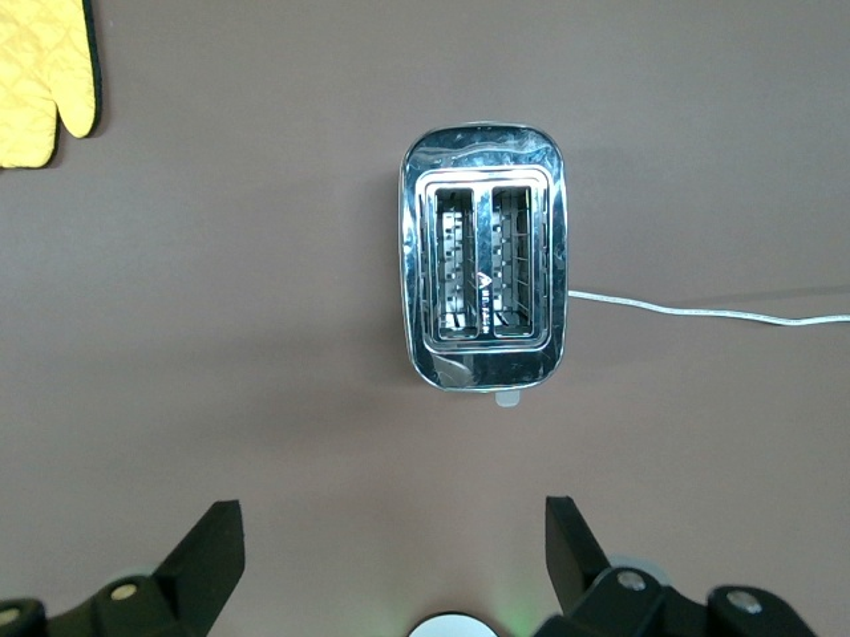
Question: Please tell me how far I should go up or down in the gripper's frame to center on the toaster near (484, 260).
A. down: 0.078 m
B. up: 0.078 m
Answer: B. up: 0.078 m

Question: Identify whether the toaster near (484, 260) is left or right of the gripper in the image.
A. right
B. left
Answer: A. right

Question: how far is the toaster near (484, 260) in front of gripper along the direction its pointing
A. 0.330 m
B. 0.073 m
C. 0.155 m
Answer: A. 0.330 m

